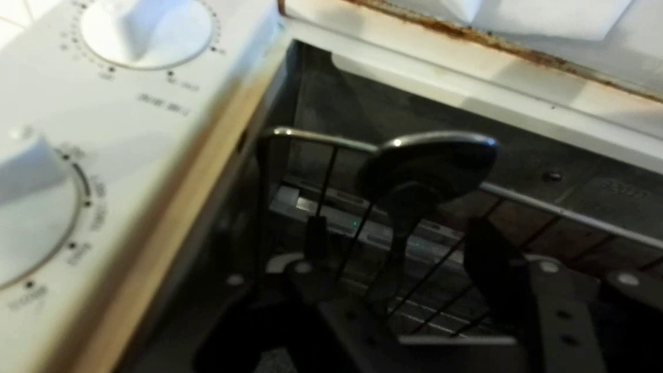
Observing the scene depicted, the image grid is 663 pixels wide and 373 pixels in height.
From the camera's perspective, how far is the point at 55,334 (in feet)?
0.287

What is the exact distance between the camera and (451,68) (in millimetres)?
161

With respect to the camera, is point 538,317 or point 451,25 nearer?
point 538,317

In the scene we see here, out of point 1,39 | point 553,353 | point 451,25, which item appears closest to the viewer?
point 553,353

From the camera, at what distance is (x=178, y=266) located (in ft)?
0.372

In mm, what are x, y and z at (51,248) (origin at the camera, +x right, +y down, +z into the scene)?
(-63, 14, 96)

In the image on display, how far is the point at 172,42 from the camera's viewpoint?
13.6 centimetres

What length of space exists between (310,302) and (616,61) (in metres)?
0.145

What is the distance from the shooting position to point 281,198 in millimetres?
230

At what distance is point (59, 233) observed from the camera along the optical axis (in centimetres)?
9.8

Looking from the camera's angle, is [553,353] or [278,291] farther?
[278,291]

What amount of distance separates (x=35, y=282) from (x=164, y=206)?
0.034 metres

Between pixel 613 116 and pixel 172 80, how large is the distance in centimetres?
15.1

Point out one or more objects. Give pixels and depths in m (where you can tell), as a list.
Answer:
- rack [562, 214]
- spoon [432, 162]: 0.121 m

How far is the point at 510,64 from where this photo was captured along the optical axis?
0.505 feet

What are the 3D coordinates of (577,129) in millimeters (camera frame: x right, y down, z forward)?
(87, -20, 157)

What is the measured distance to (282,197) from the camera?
231 mm

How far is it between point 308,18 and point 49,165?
0.102m
